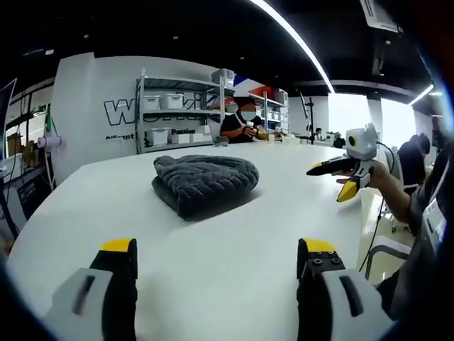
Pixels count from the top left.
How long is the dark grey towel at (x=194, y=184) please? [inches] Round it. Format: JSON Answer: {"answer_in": 8}
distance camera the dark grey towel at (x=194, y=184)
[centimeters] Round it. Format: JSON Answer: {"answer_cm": 23}
